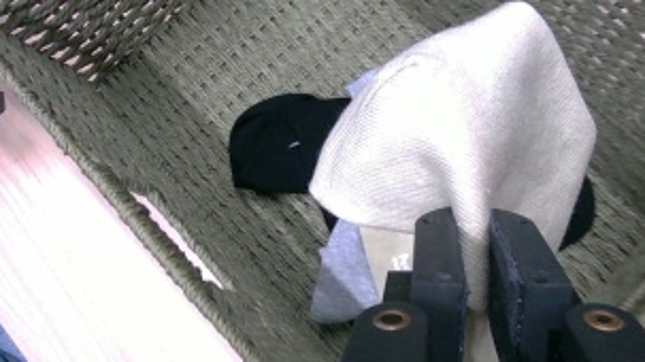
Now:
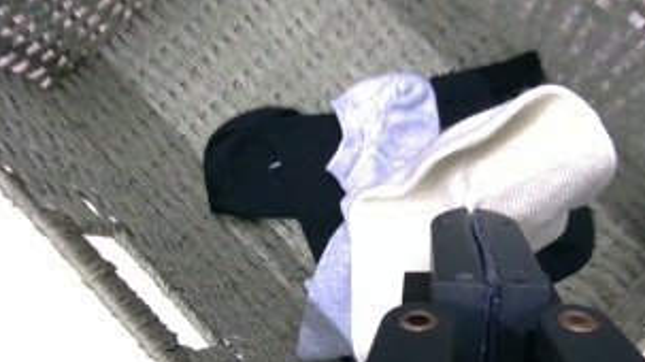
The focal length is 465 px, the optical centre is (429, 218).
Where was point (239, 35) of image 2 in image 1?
[265, 33]
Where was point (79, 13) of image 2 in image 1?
[127, 14]
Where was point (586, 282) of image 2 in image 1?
[589, 251]
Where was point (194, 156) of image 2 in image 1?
[221, 140]
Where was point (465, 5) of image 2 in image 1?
[468, 2]
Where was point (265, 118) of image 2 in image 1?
[286, 103]
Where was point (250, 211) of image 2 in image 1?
[270, 186]
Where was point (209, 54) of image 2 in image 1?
[237, 51]
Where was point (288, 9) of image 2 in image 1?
[309, 11]
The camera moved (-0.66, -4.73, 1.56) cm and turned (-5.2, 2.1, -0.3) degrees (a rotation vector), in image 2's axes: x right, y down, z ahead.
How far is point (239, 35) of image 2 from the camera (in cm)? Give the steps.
Match in image 1: (265, 33)
Lens distortion: small
Without the rotation = (265, 33) rotated by (5.2, -2.1, 0.3) degrees = (239, -22)
Parallax in y = -22 - 35 = -57 px
Pixels from centre = -22 - 218 = -240 px
Depth = (focal length * move down - pixels from centre * move ahead) / parallax = (465 * (-4.73) - (-240) * 1.56) / (-57) = (-2199.45 - (-374.4)) / (-57) = -1825.05 / (-57) = 32.0 cm
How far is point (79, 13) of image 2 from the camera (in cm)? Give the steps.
Match in image 1: (127, 14)
Lens distortion: small
Without the rotation = (127, 14) rotated by (5.2, -2.1, 0.3) degrees = (88, -47)
Parallax in y = -47 - 13 = -60 px
Pixels from centre = -47 - 218 = -265 px
Depth = (focal length * move down - pixels from centre * move ahead) / parallax = (465 * (-4.73) - (-265) * 1.56) / (-60) = (-2199.45 - (-413.4)) / (-60) = -1786.05 / (-60) = 29.8 cm
